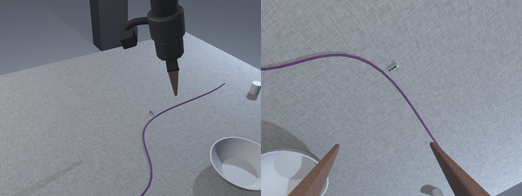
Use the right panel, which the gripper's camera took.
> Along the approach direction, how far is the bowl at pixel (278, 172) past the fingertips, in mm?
The bowl at pixel (278, 172): 121 mm.
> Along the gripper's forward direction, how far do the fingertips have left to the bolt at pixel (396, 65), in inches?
4.3 in ahead.
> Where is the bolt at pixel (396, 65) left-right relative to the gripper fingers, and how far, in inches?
Best guess: 0.8 in right.
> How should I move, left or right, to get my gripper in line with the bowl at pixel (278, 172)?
Going by the photo, left.
